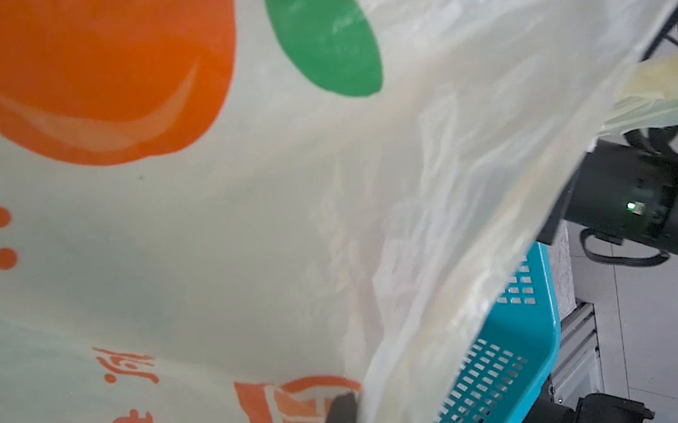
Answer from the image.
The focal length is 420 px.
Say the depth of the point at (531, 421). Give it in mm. 524
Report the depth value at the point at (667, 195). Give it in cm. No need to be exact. 25
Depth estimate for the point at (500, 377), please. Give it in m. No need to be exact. 0.38
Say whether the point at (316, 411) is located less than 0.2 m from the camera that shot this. yes
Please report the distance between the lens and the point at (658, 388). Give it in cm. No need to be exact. 76
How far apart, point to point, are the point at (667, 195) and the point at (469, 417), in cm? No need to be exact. 22
